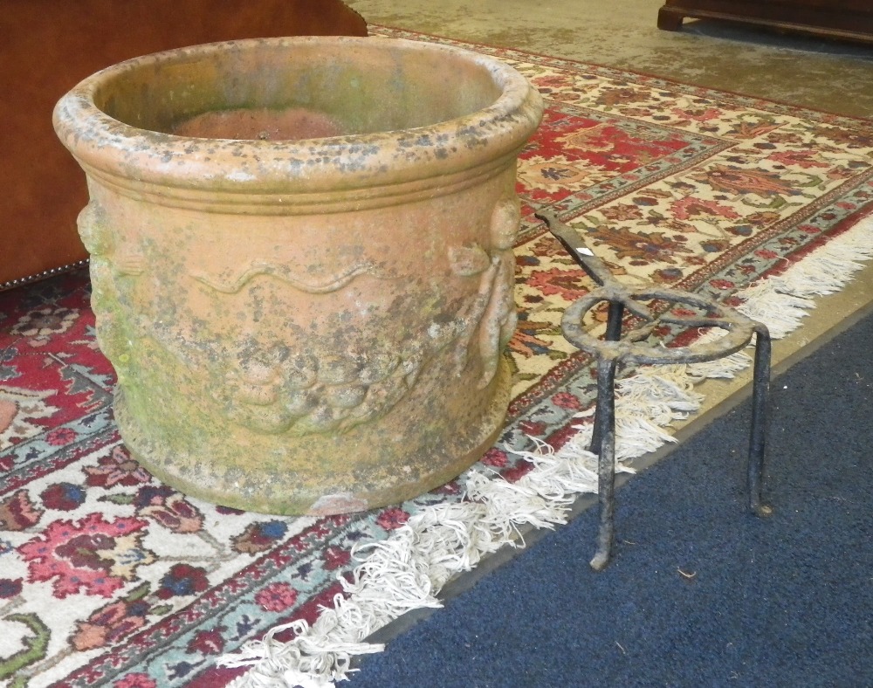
Looking at this photo, what's the depth of the rusted iron stand? Answer in m.
=> 1.42
Length of the straight line joining the rusted iron stand near (654, 356) and the planter base near (331, 491)? Answer in m.
=> 0.40
Measure the trivet leg near (605, 460) for me, longest side. Answer in m.
=> 0.22
how long is the planter rim
Answer in m.
=> 0.47
Quick check: the terracotta planter wider than 0.35 metres?
=> Yep
